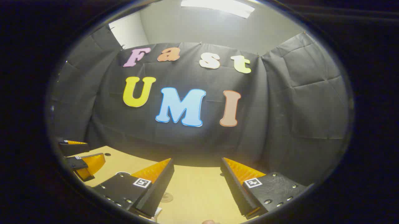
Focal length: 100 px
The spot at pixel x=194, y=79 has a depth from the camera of 80.2 centimeters.
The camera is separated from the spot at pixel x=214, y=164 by 71.5 centimeters.
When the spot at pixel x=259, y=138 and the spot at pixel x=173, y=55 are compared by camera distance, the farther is the spot at pixel x=173, y=55.
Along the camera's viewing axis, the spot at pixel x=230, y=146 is 73.6 centimeters out.
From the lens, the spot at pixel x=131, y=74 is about 75.3 centimeters away.
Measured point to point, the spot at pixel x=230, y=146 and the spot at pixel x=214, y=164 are 21.4 centimeters apart.
